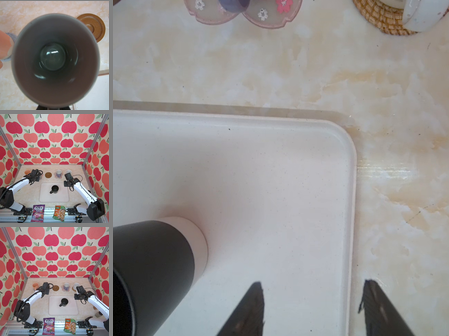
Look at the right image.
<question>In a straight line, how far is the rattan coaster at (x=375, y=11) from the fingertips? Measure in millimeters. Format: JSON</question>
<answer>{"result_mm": 230}</answer>
